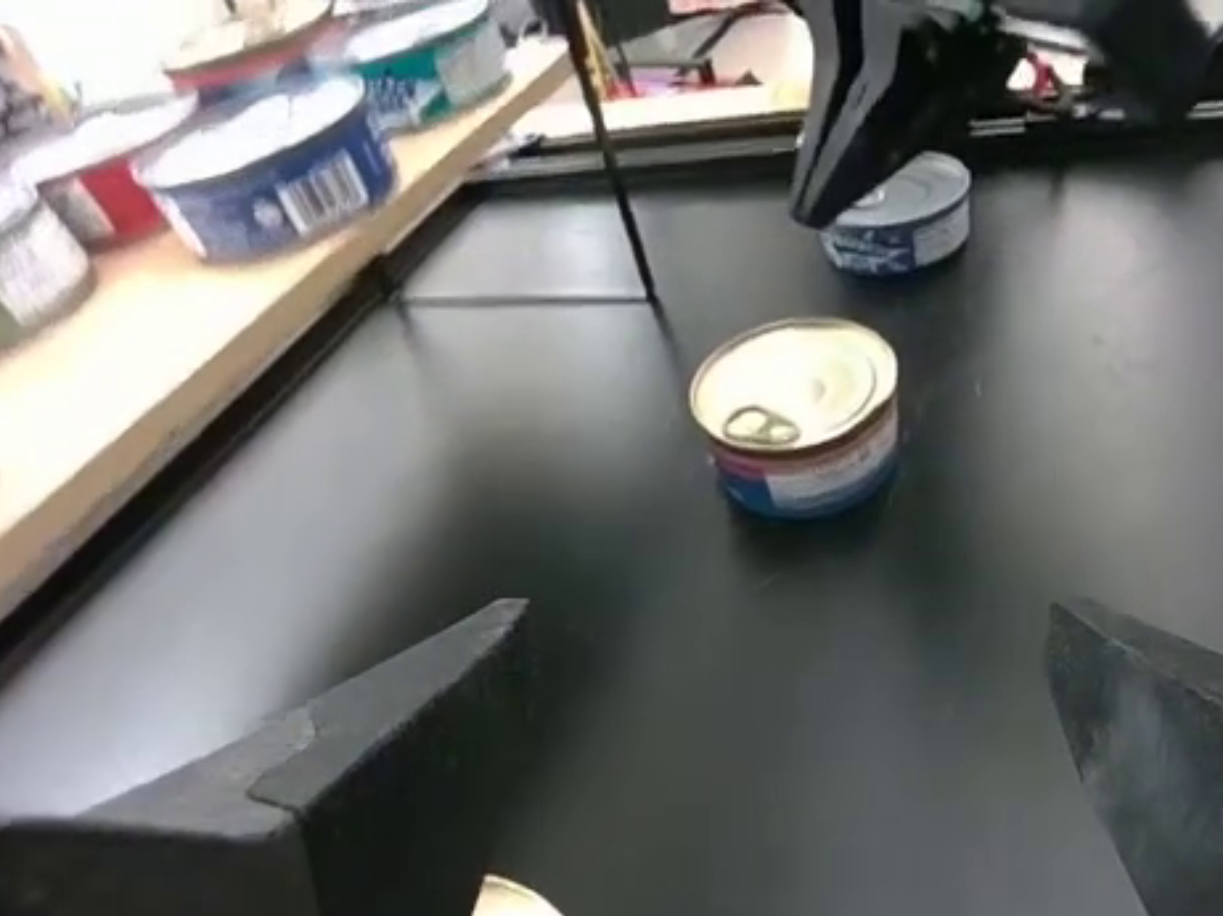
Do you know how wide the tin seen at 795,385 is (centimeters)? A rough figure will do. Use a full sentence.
Edge to edge, the tin seen at 795,385 spans 8 cm.
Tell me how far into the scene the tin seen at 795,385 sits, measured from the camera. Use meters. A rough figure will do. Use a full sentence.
Looking through the camera, the tin seen at 795,385 is about 0.35 m away.
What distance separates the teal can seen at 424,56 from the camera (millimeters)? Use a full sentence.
From the viewpoint of this photo, the teal can seen at 424,56 is 353 mm away.
